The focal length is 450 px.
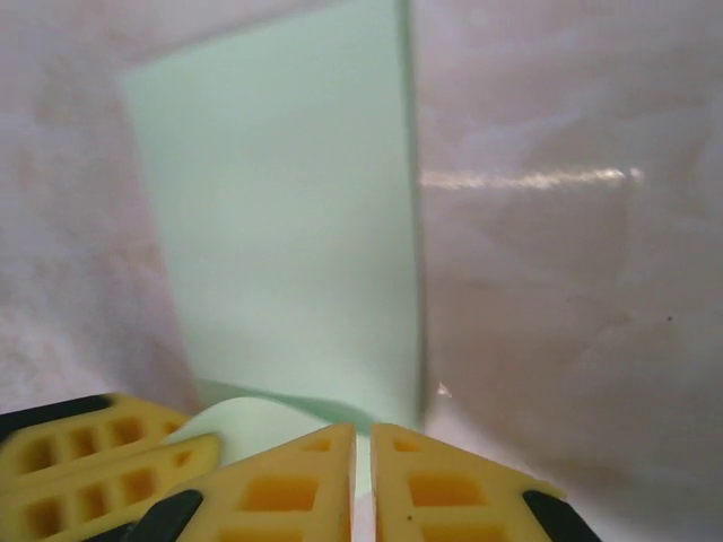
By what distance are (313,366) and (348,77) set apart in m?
0.07

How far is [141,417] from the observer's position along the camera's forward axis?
0.14 meters

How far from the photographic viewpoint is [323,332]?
4.63 inches

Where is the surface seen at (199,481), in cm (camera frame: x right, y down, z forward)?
(-2.4, 3.1, 6.6)

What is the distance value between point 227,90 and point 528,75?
0.08 m

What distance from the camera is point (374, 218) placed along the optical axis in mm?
100

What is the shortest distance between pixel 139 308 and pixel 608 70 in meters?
0.17

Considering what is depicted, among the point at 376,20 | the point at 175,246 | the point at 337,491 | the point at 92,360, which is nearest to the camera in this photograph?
the point at 337,491

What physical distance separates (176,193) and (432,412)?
0.338 ft

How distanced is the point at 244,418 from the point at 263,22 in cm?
11.4

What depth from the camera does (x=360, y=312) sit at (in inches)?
4.28

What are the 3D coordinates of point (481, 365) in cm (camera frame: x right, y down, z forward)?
(2.5, 1.9, 9.3)

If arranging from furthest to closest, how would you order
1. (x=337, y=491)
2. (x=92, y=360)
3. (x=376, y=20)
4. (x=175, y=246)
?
(x=92, y=360), (x=175, y=246), (x=376, y=20), (x=337, y=491)

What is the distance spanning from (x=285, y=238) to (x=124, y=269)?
3.61 inches

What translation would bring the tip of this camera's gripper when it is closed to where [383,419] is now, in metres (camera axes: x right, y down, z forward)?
(0.005, 0.001, 0.019)

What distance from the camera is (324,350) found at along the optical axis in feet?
0.39

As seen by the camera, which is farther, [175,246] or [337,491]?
[175,246]

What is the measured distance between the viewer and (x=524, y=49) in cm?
7.5

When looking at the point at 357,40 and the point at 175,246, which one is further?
the point at 175,246

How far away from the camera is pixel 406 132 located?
91mm

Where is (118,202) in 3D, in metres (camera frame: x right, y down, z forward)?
(-0.091, -0.027, 0.165)

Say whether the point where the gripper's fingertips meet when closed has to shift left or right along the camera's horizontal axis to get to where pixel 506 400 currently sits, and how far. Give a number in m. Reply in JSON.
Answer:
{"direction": "right", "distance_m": 0.029}

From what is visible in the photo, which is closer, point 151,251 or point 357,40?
point 357,40

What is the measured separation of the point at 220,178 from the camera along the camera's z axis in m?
0.13

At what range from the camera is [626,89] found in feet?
0.22

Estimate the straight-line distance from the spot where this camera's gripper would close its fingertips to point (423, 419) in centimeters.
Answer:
1.8

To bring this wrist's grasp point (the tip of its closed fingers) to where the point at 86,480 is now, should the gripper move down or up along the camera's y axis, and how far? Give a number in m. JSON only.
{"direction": "down", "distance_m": 0.022}
